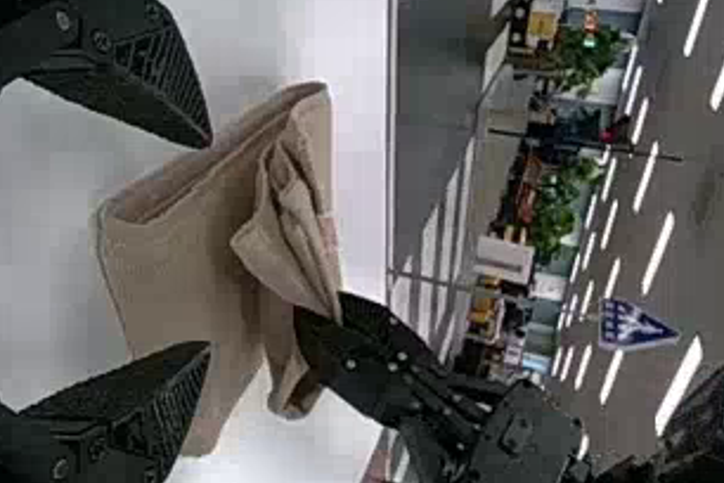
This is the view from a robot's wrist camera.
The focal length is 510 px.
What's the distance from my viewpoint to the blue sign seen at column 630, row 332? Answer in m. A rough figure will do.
3.3
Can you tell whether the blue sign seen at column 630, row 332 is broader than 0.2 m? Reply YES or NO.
YES
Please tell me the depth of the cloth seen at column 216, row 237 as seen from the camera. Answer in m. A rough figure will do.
0.3
